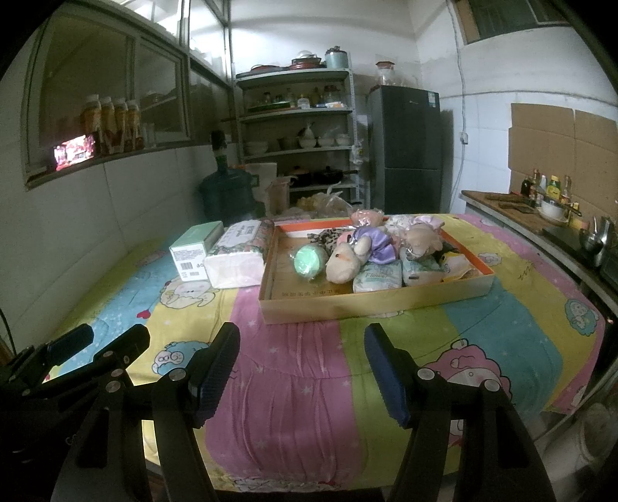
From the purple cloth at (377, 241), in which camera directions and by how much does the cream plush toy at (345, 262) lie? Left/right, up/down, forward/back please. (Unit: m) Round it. Left: 0.04 metres; down: 0.02 metres; back: 0.01 metres.
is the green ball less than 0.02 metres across No.
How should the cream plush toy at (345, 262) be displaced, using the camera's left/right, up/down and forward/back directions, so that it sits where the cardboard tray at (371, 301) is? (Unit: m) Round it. Right: 0.02 metres; down: 0.04 metres; back: 0.03 metres.
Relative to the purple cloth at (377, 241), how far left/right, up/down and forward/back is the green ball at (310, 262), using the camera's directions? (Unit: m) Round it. Left: 0.08 metres; down: 0.02 metres; forward: 0.03 metres.
